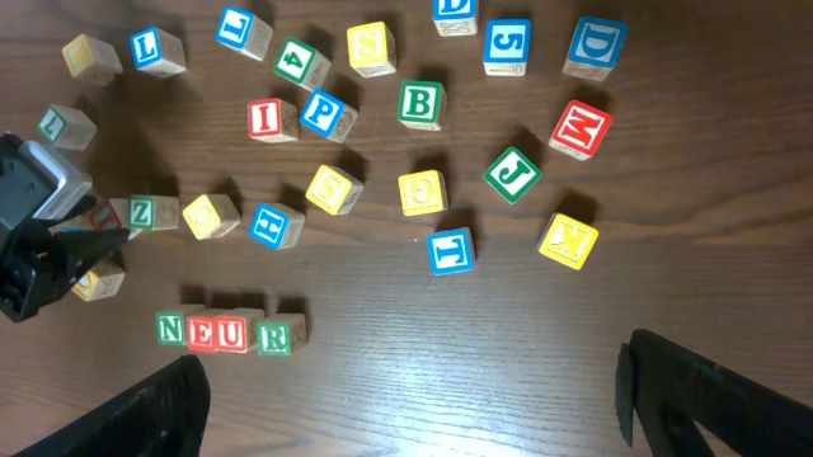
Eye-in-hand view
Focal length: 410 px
If the yellow-faced cube at pixel x=422, y=185 were packed so it is in the same image column as the block at pixel x=586, y=122, would that mean pushing it left?
a: yes
b: no
Answer: b
Sliding a ruler held flat across the picture from its top edge downward, which of the wooden cube at pixel x=92, y=57 or the yellow-faced cube at pixel x=422, y=185 does the ruler reach first?
a: the wooden cube
b: the yellow-faced cube
Answer: a
For a person standing opposite the camera and facing it, which side of the yellow-faced cube at pixel x=422, y=185 is the block at pixel x=586, y=122 on from their point of view, right or left?
a: left
b: right
Answer: a
If a waterline drawn on the image rose steadily from its bottom edge, which of the yellow-faced cube at pixel x=422, y=185 or the wooden cube at pixel x=92, y=57 would it reach last?
a: the wooden cube
b: the yellow-faced cube
Answer: a
